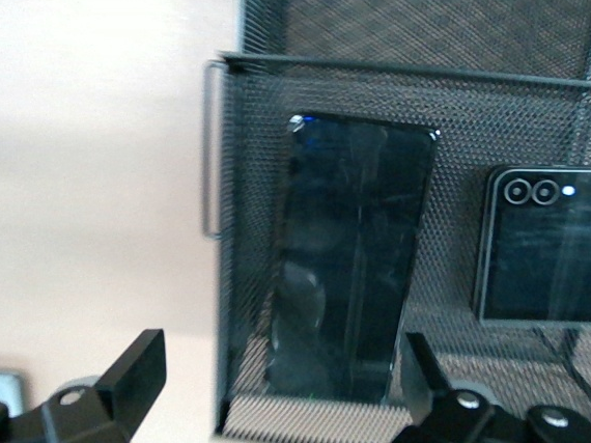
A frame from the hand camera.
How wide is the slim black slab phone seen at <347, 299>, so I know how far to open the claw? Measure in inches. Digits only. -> 2.6
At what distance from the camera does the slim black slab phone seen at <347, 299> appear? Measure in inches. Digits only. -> 8.4
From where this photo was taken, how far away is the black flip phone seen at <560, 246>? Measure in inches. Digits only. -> 7.8
